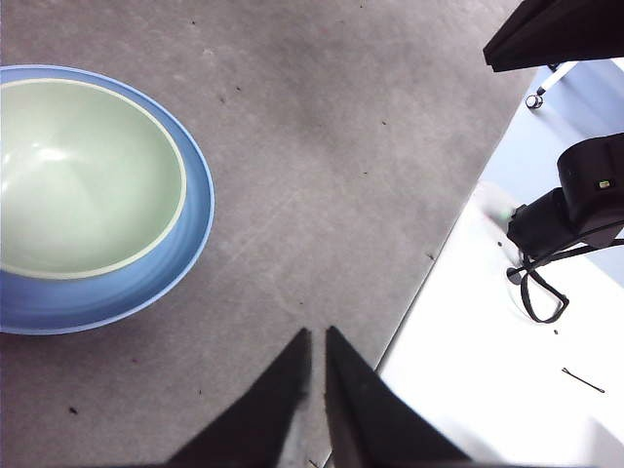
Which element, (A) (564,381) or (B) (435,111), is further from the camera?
(B) (435,111)

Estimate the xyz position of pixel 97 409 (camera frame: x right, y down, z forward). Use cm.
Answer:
(-13.4, 10.6, 26.9)

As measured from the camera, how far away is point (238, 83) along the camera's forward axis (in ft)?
1.39

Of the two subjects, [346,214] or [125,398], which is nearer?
[125,398]

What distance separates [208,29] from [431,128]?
10.56 inches

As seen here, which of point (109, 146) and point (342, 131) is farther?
point (342, 131)

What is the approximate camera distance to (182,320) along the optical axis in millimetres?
313

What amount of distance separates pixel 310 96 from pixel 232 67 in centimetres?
8.3

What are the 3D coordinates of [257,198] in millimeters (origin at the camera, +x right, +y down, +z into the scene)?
(-53, -31, 381)

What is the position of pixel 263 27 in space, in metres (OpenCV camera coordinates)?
(-0.059, -0.220, 0.474)

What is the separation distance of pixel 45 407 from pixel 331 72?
1.321 ft

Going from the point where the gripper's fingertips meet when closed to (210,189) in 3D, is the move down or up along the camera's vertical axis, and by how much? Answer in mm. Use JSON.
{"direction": "up", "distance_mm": 61}

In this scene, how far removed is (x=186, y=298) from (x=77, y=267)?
0.07 m

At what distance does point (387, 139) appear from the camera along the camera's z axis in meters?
0.48

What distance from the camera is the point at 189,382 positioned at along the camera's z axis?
29.7 centimetres

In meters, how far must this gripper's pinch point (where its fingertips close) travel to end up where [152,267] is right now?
0.19

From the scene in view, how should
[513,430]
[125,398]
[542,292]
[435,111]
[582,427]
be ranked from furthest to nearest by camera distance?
[435,111]
[542,292]
[582,427]
[513,430]
[125,398]

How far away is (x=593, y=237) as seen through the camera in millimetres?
427

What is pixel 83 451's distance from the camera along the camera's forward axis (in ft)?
0.84

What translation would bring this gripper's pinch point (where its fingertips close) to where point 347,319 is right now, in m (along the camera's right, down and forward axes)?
(0.023, 0.041, 0.245)

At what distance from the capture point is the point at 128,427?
10.70 inches

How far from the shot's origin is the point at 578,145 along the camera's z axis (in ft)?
1.37

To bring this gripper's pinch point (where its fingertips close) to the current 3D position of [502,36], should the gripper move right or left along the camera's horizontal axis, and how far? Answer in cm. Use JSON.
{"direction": "right", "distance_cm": 9.0}

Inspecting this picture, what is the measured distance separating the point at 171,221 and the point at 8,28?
0.23 m

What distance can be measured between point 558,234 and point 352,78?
0.28m

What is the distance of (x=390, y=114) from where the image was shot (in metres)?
0.50

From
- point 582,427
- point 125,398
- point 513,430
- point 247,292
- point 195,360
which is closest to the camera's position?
point 125,398
